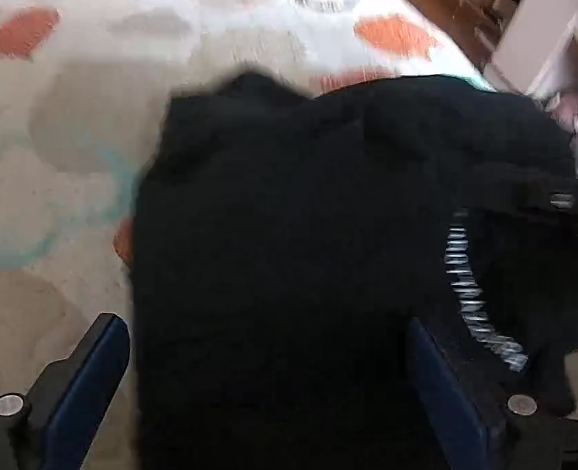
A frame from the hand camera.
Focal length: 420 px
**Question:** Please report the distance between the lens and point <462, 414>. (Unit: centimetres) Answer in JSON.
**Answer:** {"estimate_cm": 7.9}

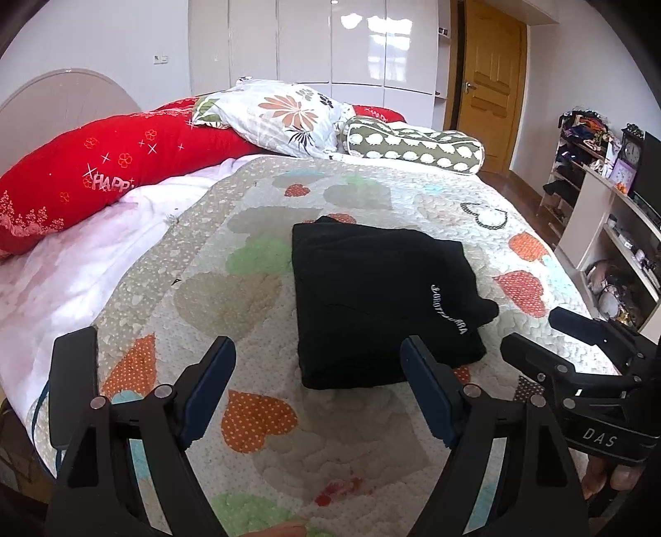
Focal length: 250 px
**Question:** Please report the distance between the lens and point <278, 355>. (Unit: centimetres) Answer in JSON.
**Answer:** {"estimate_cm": 21.9}

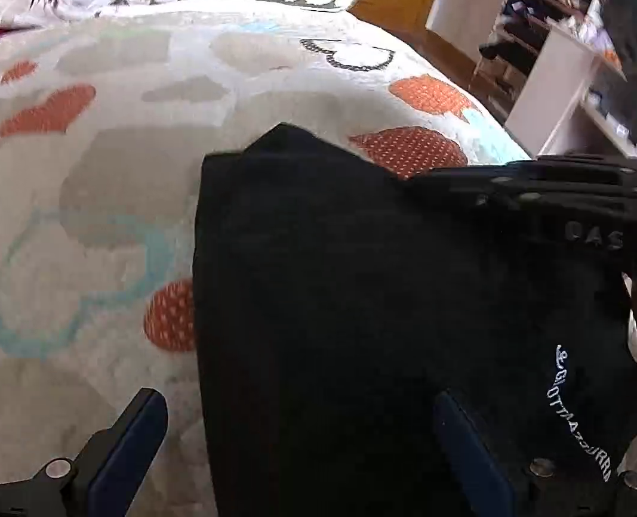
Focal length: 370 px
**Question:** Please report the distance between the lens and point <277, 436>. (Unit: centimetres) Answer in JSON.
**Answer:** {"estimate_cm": 11.2}

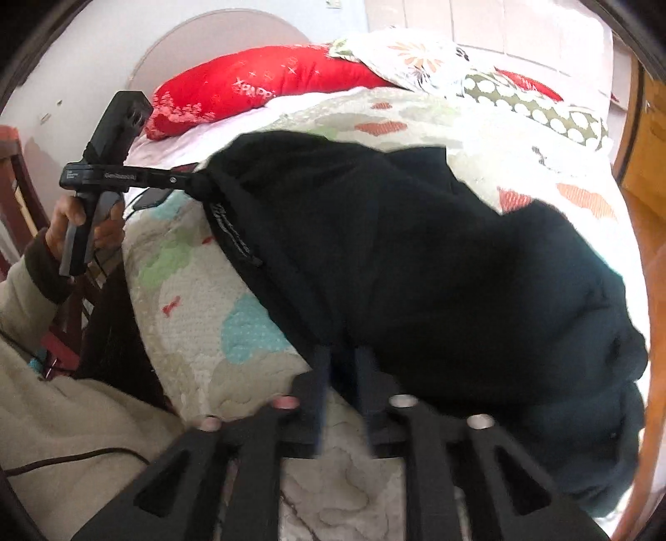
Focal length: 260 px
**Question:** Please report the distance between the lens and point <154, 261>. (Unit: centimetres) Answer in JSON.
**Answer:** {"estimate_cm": 24.3}

